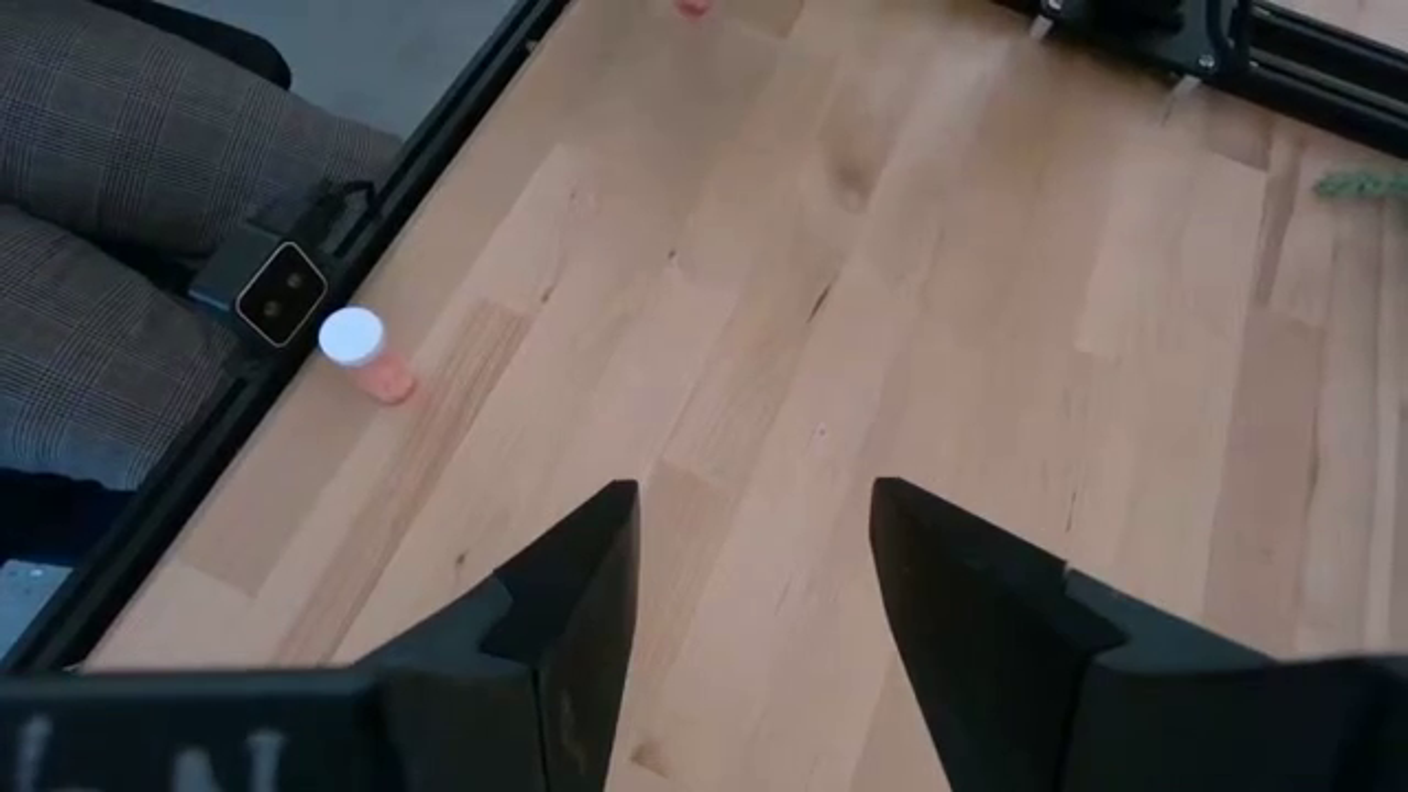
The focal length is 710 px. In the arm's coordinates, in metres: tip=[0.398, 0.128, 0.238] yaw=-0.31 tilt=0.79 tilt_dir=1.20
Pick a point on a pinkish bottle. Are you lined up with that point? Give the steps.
Pinkish bottle: pixel (355, 331)
Going straight down, the gripper lands at: (695, 649)
Error right in the picture ≈ -0.156 m
Error up in the picture ≈ 0.125 m
Picture right, in the arm's axes = (cos(yaw), sin(yaw)) = (cos(-0.31), sin(-0.31)) = (0.952, -0.305)
Picture up, in the arm's axes = (-sin(yaw), cos(yaw)) = (0.305, 0.952)
Move = error right * picture right + error up * picture up = -0.156 * (0.952, -0.305) + 0.125 * (0.305, 0.952) = (-0.110, 0.167) m
Target = tip + move = (0.398, 0.128) + (-0.110, 0.167) = (0.288, 0.295) m
Distance to move = sqrt((-0.110)^2 + 0.167^2) = 0.200 m
Lined up (within 0.02 m)? 0.200 >= 0.02, so no
